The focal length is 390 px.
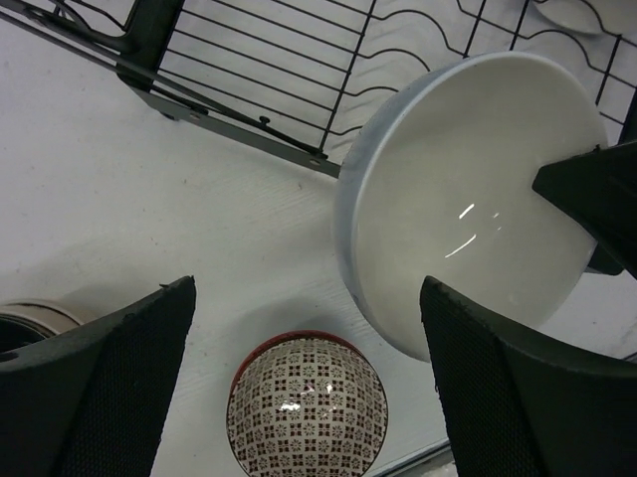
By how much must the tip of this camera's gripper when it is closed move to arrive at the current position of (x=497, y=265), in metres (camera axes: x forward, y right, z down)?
(0.048, 0.096, -0.012)

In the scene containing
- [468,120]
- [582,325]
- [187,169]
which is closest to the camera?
[468,120]

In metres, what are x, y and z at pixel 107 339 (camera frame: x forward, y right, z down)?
(0.091, -0.051, 0.023)

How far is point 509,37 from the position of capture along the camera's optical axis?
35.8 centimetres

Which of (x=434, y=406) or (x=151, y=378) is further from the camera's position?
(x=434, y=406)

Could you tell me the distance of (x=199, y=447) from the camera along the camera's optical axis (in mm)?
341

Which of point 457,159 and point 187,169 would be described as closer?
point 457,159

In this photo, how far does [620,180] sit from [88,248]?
371 mm

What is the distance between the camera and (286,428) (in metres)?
0.263

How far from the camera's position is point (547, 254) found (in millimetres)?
187

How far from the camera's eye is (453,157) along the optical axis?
18.5 cm

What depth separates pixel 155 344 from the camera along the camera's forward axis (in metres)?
0.116

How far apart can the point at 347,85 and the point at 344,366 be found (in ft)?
0.783

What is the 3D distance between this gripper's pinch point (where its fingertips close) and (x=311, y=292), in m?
0.201

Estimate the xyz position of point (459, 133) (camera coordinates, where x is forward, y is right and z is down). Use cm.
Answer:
(17.8, 6.2, -5.0)

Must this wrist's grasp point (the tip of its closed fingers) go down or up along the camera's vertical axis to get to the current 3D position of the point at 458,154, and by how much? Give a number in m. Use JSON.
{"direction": "up", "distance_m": 0.066}

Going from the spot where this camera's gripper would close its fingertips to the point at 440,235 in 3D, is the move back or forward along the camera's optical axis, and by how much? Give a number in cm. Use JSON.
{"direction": "forward", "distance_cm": 4.9}

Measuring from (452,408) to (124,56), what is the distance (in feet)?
0.807

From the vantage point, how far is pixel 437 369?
13.0cm

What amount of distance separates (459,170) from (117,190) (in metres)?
0.286

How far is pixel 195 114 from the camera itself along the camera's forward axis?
274mm

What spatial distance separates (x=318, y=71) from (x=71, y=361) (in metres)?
0.322

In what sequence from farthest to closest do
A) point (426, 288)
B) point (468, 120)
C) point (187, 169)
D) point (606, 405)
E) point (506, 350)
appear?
point (187, 169)
point (468, 120)
point (426, 288)
point (506, 350)
point (606, 405)

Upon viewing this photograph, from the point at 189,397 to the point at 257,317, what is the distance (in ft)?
0.304

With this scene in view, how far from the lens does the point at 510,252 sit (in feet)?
0.641

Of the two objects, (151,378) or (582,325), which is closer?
(151,378)

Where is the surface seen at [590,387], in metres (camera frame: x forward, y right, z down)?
(0.056, 0.039, 0.021)
